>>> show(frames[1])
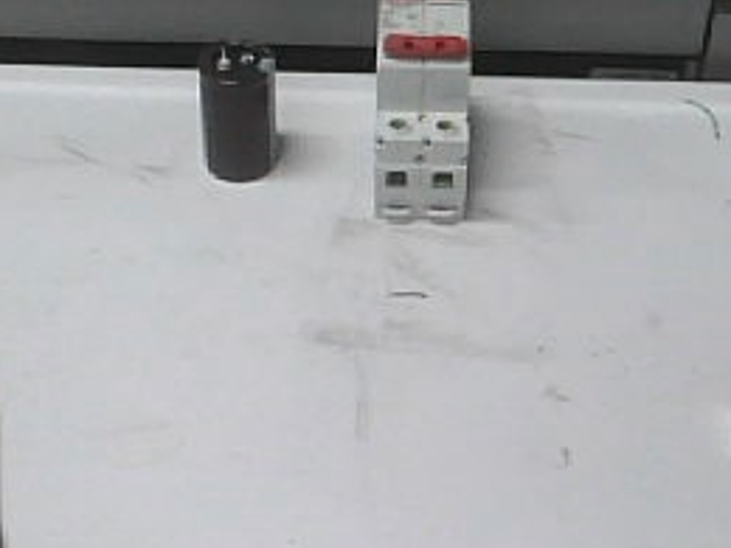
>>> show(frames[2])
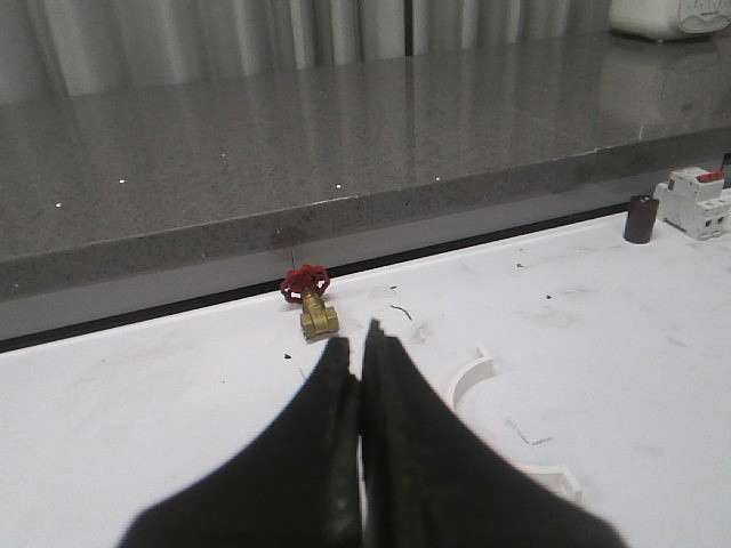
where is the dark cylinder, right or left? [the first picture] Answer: left
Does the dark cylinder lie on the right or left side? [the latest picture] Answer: right
